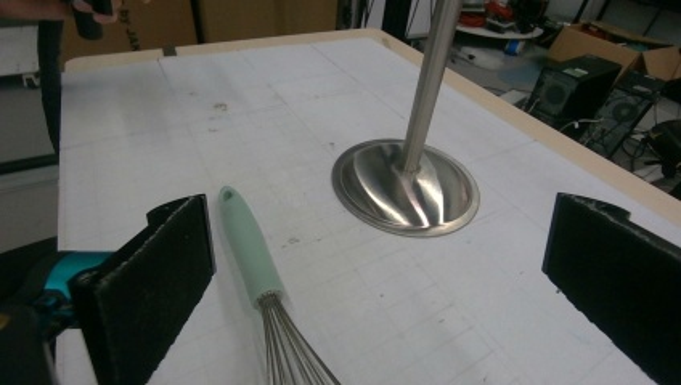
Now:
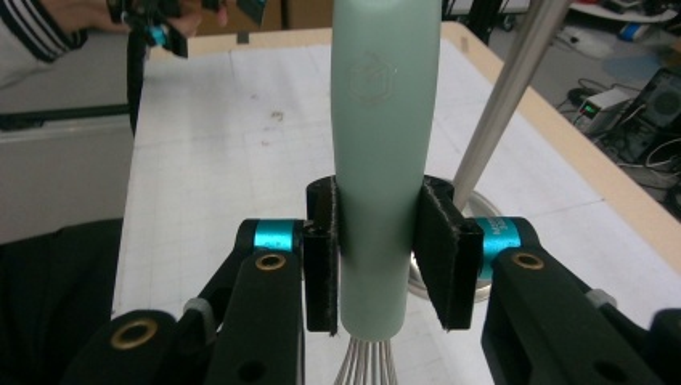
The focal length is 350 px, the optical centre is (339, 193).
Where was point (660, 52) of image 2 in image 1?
[539, 61]
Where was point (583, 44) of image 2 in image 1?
[479, 59]
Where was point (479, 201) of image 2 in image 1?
[433, 151]
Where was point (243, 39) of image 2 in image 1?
[169, 52]
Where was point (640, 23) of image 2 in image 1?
[518, 39]
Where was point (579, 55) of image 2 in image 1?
[477, 69]
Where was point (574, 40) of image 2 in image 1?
[471, 57]
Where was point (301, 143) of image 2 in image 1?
[250, 126]
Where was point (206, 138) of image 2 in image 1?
[146, 132]
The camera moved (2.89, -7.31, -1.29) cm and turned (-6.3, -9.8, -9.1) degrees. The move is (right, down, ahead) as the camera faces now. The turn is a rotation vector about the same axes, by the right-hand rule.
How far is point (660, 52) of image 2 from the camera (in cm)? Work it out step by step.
Same point in image 1: (539, 61)
Lens distortion: small
With the camera's turn undone = (539, 61) rotated by (6.3, 9.8, 9.1) degrees = (667, 39)
Shift in y = 39 - 52 = -13 px
Pixels from centre = 39 - 193 = -154 px
Depth = (focal length * move down - pixels from centre * move ahead) / shift = (350 * (-7.31) - (-154) * (-1.29)) / (-13) = (-2558.5 - 198.66) / (-13) = -2757.16 / (-13) = 212.1 cm
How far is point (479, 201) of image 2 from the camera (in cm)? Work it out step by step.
Same point in image 1: (433, 151)
Lens distortion: small
With the camera's turn undone = (433, 151) rotated by (6.3, 9.8, 9.1) degrees = (512, 129)
Shift in y = 129 - 201 = -72 px
Pixels from centre = 129 - 193 = -64 px
Depth = (focal length * move down - pixels from centre * move ahead) / shift = (350 * (-7.31) - (-64) * (-1.29)) / (-72) = (-2558.5 - 82.56) / (-72) = -2641.06 / (-72) = 36.7 cm
